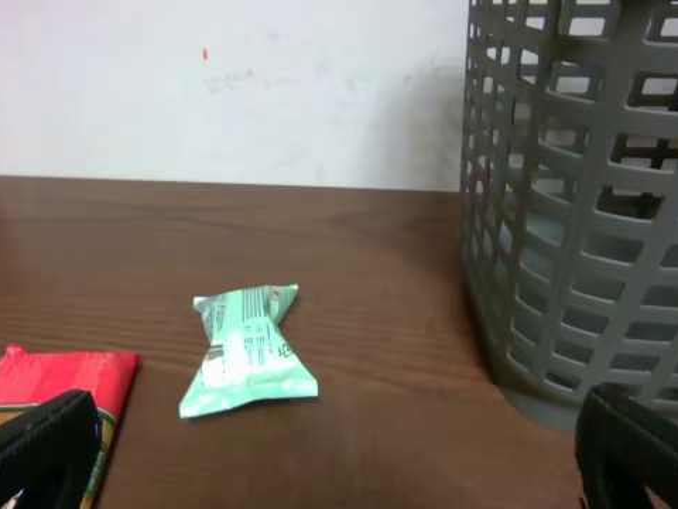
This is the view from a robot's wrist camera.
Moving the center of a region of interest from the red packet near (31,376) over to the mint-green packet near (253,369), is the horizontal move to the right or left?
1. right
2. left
1
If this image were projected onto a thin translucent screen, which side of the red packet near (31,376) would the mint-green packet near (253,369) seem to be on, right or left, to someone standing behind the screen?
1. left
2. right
1
